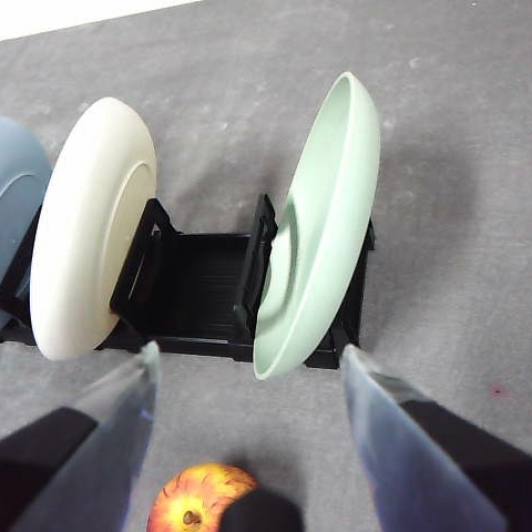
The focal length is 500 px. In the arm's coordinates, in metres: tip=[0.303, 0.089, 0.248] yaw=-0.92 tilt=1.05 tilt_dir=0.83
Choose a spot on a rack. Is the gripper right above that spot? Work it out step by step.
Rack: pixel (201, 300)
Going straight down, the gripper lands at: (357, 529)
Offset right in the image: about -0.114 m
Offset up in the image: about 0.184 m
Image right, in the arm's axes = (cos(yaw), sin(yaw)) = (cos(-0.92), sin(-0.92)) = (0.606, -0.796)
Image up, in the arm's axes = (-sin(yaw), cos(yaw)) = (0.796, 0.606)
Move = offset right * image right + offset up * image up = -0.114 * (0.606, -0.796) + 0.184 * (0.796, 0.606) = (0.077, 0.202) m
New position = tip + move = (0.303, 0.089) + (0.077, 0.202) = (0.380, 0.291) m
Distance to move = sqrt(0.077^2 + 0.202^2) = 0.216 m
Lined up (within 0.02 m)? 0.216 >= 0.02, so no
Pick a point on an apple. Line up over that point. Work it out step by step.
Apple: pixel (194, 500)
Going straight down, the gripper lands at: (357, 529)
Offset right in the image: about -0.086 m
Offset up in the image: about 0.009 m
Image right, in the arm's axes = (cos(yaw), sin(yaw)) = (cos(-0.92), sin(-0.92)) = (0.606, -0.796)
Image up, in the arm's axes = (-sin(yaw), cos(yaw)) = (0.796, 0.606)
Move = offset right * image right + offset up * image up = -0.086 * (0.606, -0.796) + 0.009 * (0.796, 0.606) = (-0.045, 0.074) m
New position = tip + move = (0.303, 0.089) + (-0.045, 0.074) = (0.258, 0.163) m
Distance to move = sqrt((-0.045)^2 + 0.074^2) = 0.087 m
Lined up before moving (within 0.02 m)? 0.087 >= 0.02, so no
